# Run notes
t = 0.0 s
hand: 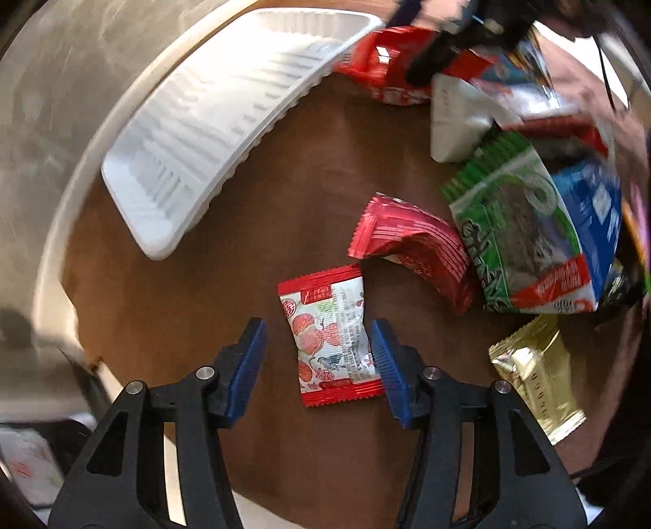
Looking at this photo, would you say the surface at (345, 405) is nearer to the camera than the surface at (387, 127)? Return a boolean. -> true
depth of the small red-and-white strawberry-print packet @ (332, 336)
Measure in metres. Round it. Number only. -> 0.12
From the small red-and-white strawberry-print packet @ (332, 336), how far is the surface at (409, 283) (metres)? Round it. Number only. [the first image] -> 0.05
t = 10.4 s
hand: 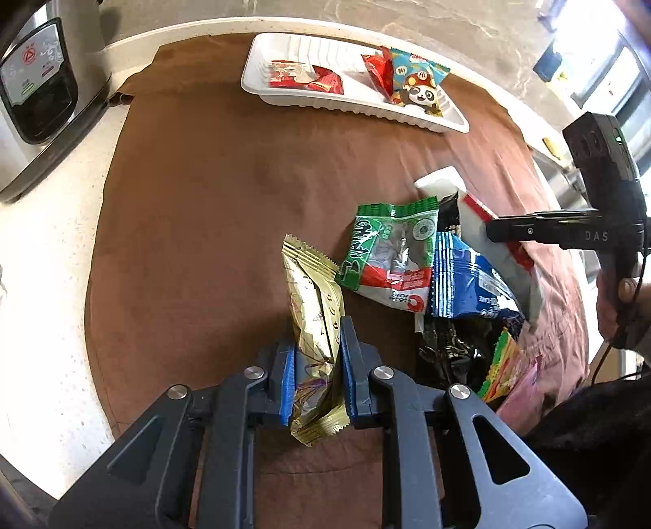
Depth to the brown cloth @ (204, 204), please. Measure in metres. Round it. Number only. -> 0.16
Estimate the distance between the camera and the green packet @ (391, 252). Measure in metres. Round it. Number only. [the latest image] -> 0.15
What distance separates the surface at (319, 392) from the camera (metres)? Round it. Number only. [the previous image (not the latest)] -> 0.12
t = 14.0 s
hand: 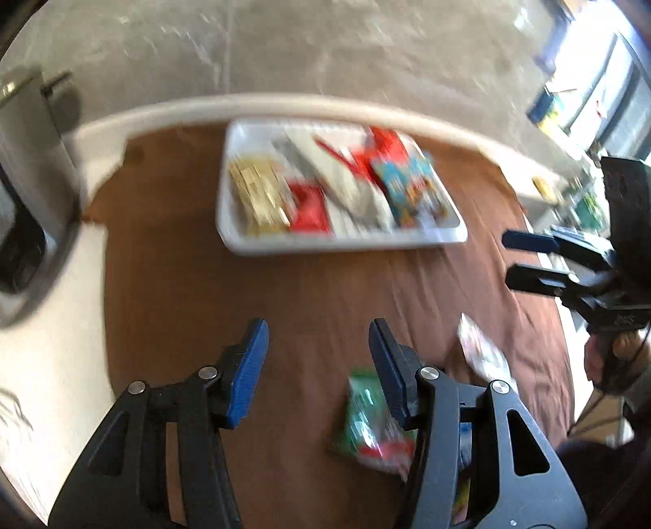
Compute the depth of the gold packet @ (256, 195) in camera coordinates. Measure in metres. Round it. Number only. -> 0.22
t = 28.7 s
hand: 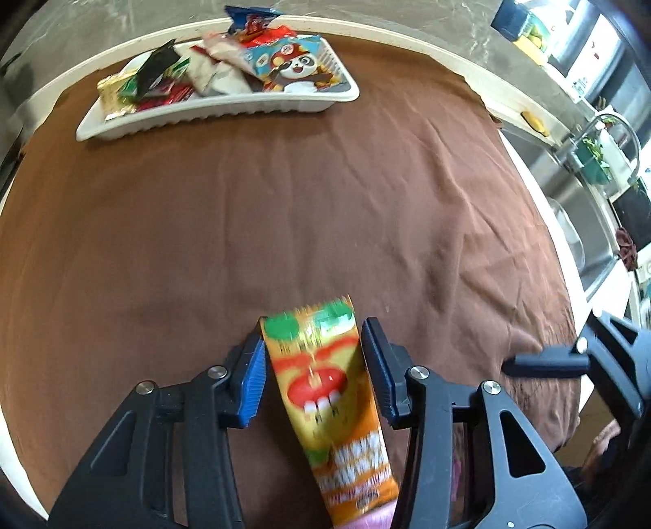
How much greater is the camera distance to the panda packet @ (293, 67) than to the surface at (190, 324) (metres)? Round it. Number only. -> 0.05
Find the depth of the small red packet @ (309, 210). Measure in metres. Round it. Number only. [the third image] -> 0.24
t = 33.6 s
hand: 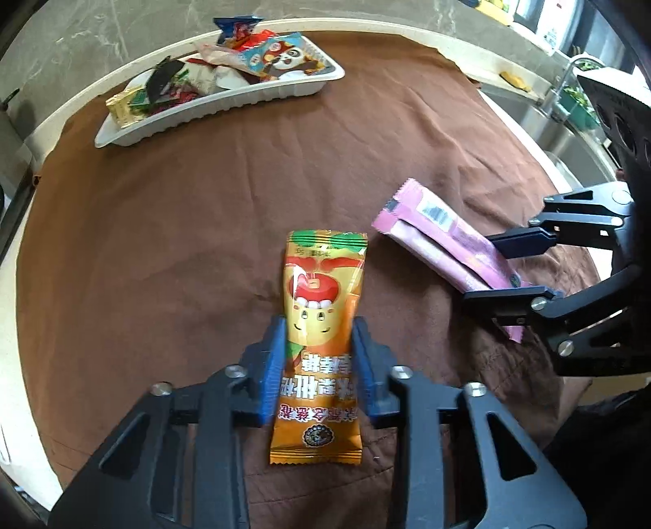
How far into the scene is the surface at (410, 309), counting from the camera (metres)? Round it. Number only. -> 0.13
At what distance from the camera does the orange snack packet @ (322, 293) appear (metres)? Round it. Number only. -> 0.12
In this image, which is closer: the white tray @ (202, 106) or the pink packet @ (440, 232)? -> pink packet
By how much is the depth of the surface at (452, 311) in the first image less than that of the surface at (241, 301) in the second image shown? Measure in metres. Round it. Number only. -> 0.03
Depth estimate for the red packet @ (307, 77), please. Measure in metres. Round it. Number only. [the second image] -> 0.23
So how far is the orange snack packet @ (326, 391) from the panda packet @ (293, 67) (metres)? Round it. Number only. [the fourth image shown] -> 0.24
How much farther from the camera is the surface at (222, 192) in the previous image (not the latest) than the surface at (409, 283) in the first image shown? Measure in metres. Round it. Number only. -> 0.03
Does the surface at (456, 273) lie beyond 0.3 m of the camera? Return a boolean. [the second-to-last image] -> false
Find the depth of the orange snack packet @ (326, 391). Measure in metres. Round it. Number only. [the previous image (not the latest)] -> 0.09
